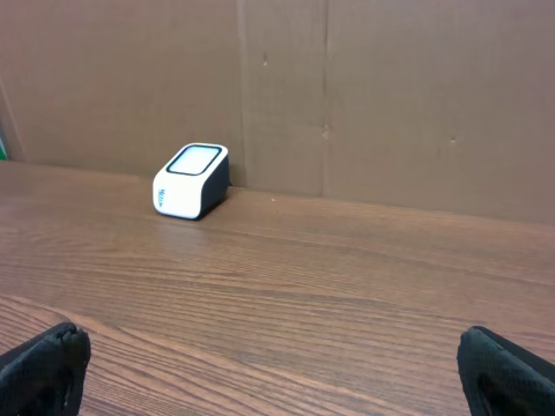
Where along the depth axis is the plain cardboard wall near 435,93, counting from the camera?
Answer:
528 mm
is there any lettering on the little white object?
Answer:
yes, there's some small lettering on its front.
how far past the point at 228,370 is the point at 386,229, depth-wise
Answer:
221 mm
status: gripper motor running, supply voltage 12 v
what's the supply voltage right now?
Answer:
12 v
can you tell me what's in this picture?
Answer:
a small white and dark gadget-like object sits on a brown wood-grain surface in front of a plain brown cardboard-like panel, with two black gripper tips at the bottom corners.
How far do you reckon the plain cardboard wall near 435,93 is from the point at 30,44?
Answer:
800 mm
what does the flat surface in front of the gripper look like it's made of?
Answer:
it looks like wood, with a visible brown grain.
